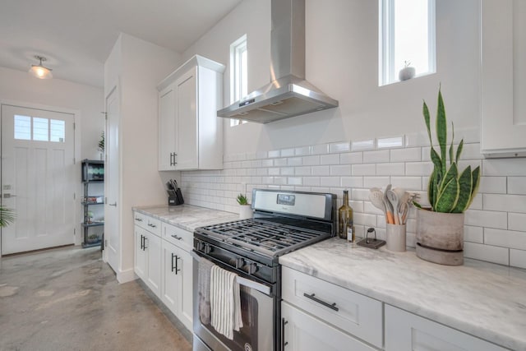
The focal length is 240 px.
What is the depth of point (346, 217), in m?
1.480
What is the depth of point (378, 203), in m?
1.285
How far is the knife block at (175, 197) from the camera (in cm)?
309.7
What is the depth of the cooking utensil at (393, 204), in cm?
124.5
